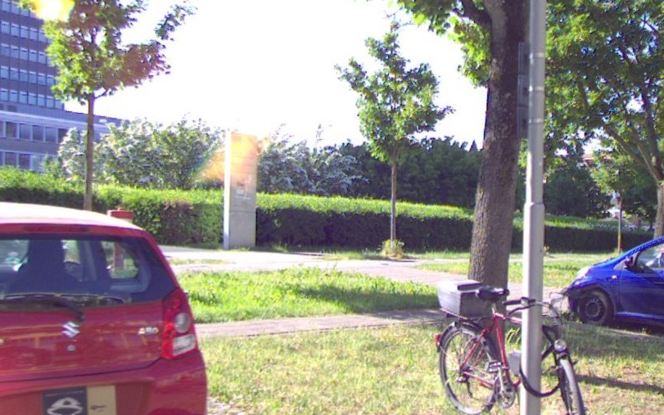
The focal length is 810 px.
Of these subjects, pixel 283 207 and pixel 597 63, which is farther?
pixel 283 207

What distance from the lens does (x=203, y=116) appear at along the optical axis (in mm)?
49785

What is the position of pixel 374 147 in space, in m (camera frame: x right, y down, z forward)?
(1.19, -1.61, 22.79)

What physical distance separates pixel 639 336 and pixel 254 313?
15.5ft

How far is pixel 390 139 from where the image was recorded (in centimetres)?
2254

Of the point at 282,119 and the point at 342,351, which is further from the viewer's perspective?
the point at 282,119

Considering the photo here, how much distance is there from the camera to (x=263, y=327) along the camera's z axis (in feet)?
29.8

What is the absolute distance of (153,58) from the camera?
15.5 metres

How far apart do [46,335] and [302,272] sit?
11.4 metres

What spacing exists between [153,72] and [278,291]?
6036 millimetres

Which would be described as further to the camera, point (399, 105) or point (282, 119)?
point (282, 119)

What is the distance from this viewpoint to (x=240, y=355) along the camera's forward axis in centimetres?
733

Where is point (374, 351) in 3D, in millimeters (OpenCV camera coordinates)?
(436, 1427, 8318)

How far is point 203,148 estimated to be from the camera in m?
48.5

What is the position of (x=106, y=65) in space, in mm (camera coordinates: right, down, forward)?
(-3815, -2328, 13937)

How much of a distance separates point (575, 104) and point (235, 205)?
456 inches

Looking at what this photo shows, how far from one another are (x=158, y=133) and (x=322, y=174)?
12715 mm

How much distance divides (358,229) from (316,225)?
216 cm

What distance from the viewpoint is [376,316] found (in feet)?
34.1

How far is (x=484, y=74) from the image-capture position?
21857 mm

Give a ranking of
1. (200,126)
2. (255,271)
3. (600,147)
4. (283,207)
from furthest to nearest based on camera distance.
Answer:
(200,126)
(600,147)
(283,207)
(255,271)

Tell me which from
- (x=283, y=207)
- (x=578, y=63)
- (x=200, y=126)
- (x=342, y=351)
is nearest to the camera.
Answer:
(x=342, y=351)

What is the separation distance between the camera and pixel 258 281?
12770 millimetres
